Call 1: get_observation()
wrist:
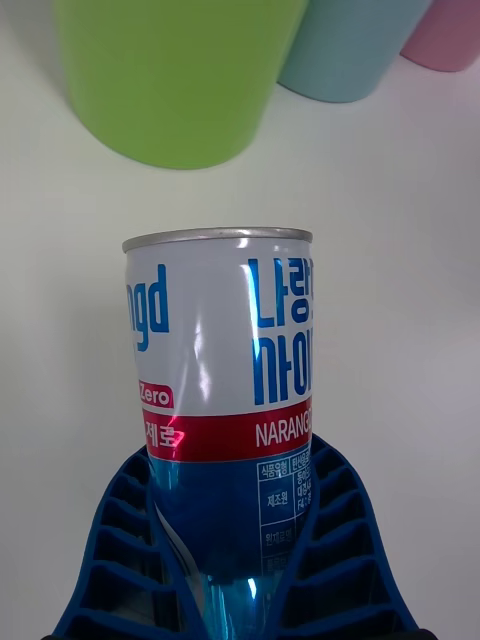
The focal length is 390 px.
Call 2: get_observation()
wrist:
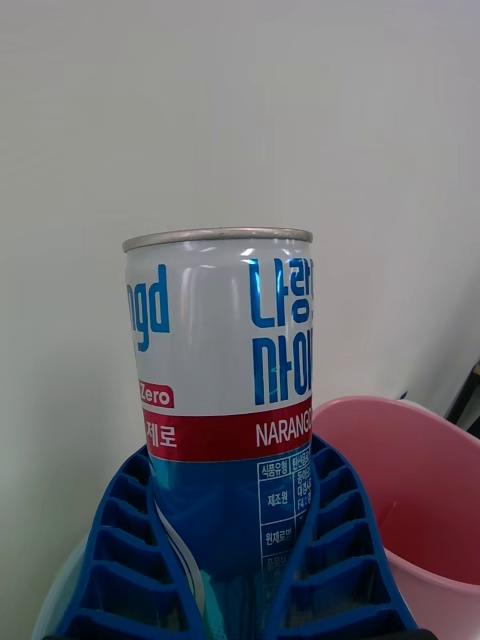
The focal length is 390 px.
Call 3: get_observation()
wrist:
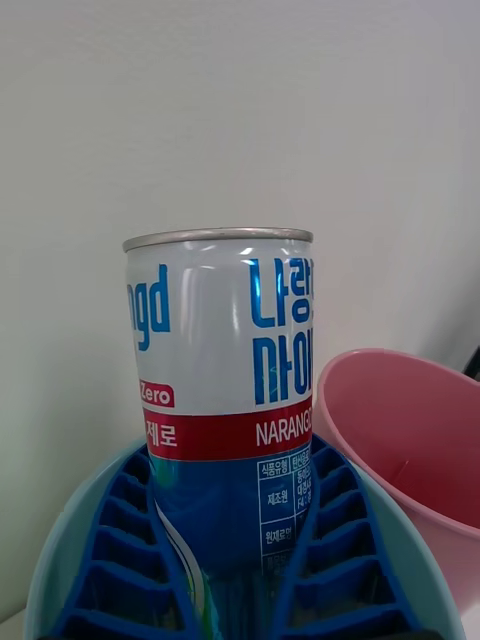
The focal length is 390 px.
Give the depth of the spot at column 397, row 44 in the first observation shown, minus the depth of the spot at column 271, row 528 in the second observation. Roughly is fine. 230 mm
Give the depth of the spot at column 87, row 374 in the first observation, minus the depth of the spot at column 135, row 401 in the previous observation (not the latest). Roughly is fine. -70 mm
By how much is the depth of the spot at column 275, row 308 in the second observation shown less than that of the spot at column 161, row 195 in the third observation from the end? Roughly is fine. 192 mm
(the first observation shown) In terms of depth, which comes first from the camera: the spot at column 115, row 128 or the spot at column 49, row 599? the spot at column 49, row 599
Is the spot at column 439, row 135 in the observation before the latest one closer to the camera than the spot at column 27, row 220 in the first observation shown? no
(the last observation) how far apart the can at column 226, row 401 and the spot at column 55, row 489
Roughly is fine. 261 mm
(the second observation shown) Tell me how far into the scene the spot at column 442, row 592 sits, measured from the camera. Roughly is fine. 206 mm
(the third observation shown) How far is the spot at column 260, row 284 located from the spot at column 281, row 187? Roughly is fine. 223 mm
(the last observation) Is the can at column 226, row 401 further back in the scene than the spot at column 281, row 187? no
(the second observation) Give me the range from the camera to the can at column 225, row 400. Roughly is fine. 91 mm
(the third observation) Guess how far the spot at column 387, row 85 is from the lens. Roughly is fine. 312 mm
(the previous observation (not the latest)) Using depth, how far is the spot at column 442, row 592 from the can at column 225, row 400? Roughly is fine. 203 mm
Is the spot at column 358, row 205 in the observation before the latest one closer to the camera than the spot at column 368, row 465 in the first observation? no
